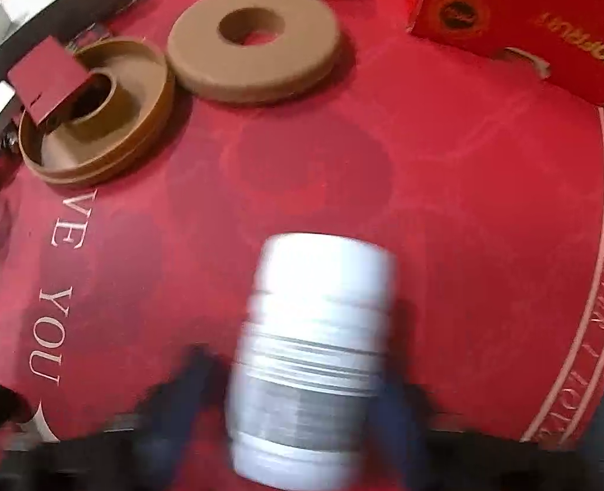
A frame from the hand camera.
1. Relative to the larger white bottle seen at (314, 363), how far back does the spot at (402, 272) sit?
Roughly 3.9 centimeters
2. Is the spot at (331, 333) nearer the camera than the spot at (515, 237), or is it the reverse?
The spot at (331, 333)
3. Along the viewing direction, how far away is the spot at (383, 413)?
Roughly 9.3 centimeters
4. Does the camera see the spot at (426, 291) at a greater distance than the spot at (230, 29)? (Y/N)
N
5. how about the spot at (363, 431), is it farther than 4.5 centimeters from the camera
(Y/N)
Y
